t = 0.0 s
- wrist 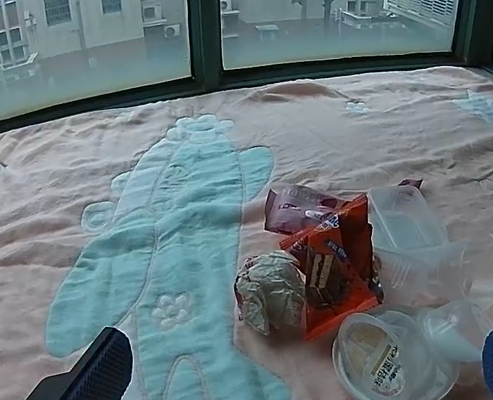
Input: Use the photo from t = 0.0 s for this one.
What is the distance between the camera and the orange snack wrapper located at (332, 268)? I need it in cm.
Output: about 31.3 centimetres
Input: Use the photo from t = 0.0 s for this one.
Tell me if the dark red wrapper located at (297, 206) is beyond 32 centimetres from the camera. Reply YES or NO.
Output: YES
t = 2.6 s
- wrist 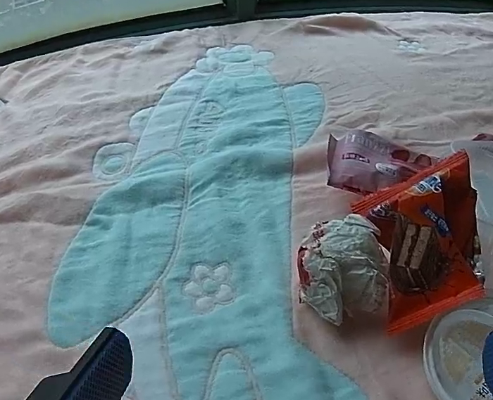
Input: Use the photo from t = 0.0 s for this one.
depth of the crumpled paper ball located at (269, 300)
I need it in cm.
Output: about 32.0 centimetres
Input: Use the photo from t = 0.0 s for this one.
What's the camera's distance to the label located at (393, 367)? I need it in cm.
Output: about 25.6 centimetres
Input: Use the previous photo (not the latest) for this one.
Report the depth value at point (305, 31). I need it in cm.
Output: about 80.6 centimetres
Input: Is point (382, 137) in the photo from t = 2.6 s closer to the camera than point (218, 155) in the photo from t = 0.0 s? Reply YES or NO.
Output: YES
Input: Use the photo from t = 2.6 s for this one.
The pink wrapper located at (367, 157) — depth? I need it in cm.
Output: about 33.8 centimetres
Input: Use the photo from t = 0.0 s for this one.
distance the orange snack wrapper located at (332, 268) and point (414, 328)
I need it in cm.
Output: about 7.6 centimetres
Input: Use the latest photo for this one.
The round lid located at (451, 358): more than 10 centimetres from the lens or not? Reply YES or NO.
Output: YES
